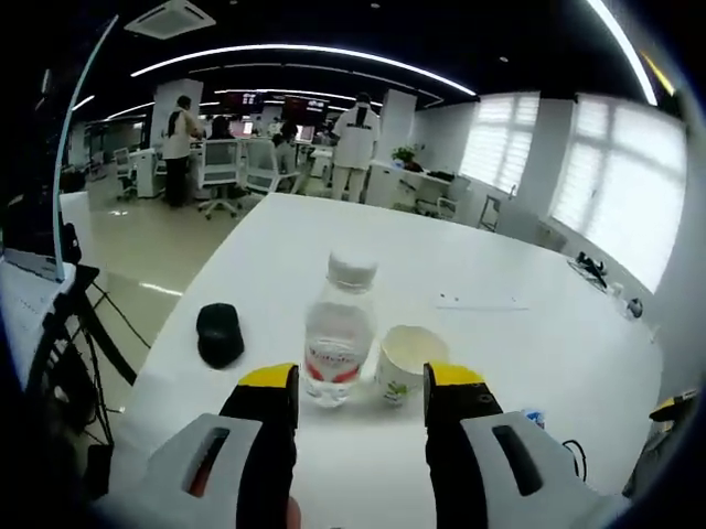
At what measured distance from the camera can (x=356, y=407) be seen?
225 mm

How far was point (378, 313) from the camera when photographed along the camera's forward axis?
1.243 feet

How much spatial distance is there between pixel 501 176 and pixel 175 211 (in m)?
4.802

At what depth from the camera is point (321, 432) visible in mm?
190

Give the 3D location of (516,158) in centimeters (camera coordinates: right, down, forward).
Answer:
(242.2, -162.7, 275.3)

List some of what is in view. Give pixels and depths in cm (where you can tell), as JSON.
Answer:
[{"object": "paper cup", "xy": [406, 359], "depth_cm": 20.6}, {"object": "white table", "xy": [331, 231], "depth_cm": 62.9}, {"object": "clear water bottle", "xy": [334, 330]}]

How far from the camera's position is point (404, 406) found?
0.234 meters

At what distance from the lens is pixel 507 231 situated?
161.0 cm

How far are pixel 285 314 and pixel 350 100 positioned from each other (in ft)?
20.443

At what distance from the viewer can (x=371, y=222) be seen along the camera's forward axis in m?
0.767

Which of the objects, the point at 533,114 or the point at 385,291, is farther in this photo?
the point at 533,114

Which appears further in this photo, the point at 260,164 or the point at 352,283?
the point at 260,164

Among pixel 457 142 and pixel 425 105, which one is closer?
pixel 457 142

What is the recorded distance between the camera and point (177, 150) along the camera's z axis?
1863 millimetres

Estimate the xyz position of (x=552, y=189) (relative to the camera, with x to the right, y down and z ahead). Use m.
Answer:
(2.440, -0.943, 2.112)

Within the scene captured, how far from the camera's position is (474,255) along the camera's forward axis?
0.716 metres

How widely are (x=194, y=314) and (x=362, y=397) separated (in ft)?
0.858

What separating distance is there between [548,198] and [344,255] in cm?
326.1
